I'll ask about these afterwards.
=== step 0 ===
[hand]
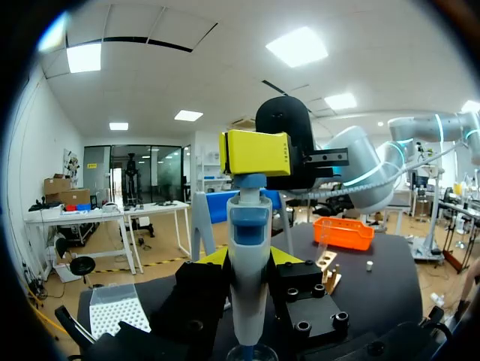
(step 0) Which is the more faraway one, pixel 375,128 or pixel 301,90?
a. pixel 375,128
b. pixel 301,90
a
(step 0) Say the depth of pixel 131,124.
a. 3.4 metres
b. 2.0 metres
a
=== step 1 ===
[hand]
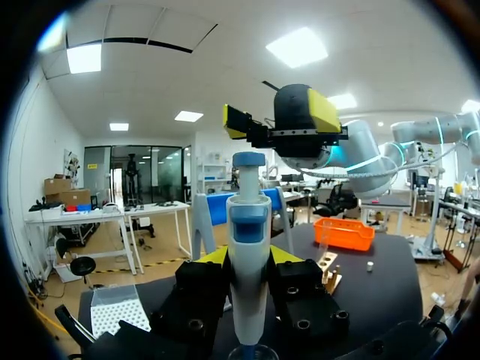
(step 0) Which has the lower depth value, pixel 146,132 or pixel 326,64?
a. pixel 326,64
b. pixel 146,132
a
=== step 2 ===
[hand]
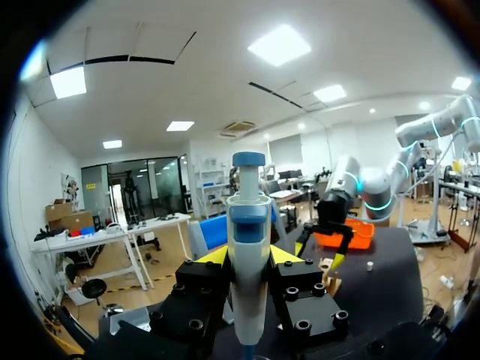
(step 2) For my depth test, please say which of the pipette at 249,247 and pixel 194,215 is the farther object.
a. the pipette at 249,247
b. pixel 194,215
b
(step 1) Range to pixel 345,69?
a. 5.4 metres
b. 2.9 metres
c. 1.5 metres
c
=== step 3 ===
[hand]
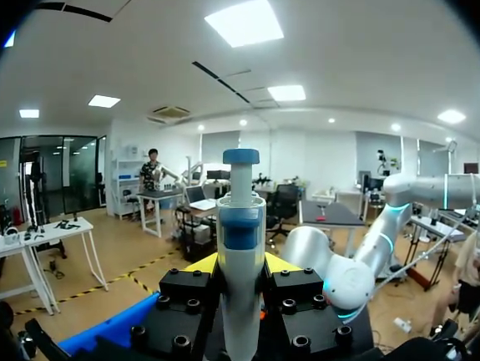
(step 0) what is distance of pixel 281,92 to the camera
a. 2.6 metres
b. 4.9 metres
a
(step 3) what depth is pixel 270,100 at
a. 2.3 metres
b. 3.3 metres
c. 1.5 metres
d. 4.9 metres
b
